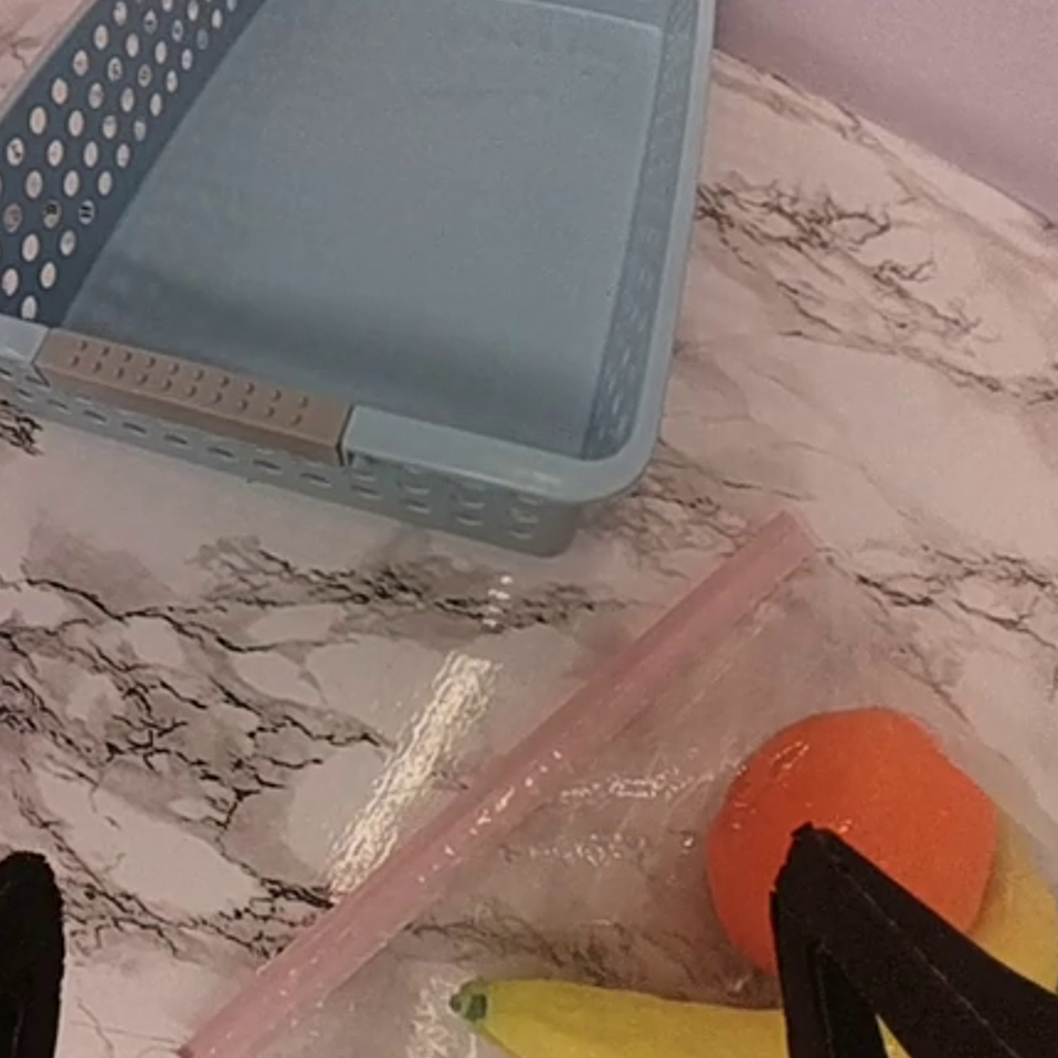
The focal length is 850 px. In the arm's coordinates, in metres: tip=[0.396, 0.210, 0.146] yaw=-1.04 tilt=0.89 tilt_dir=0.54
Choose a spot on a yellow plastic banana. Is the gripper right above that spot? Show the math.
Yellow plastic banana: pixel (622, 1034)
Going straight down, the gripper lands at: (415, 875)
Error right in the image ≈ 0.044 m
Error up in the image ≈ -0.037 m
Image right, in the arm's axes = (cos(yaw), sin(yaw)) = (cos(-1.04), sin(-1.04)) = (0.506, -0.862)
Image up, in the arm's axes = (-sin(yaw), cos(yaw)) = (0.862, 0.506)
Move = error right × image right + error up × image up = 0.044 × (0.506, -0.862) + (-0.037) × (0.862, 0.506) = (-0.010, -0.057) m
New position = tip + move = (0.396, 0.210) + (-0.010, -0.057) = (0.386, 0.153) m
Length of the move = √((-0.010)² + (-0.057)²) = 0.058 m
Lined up (within 0.02 m)? 0.058 ≥ 0.02, so no
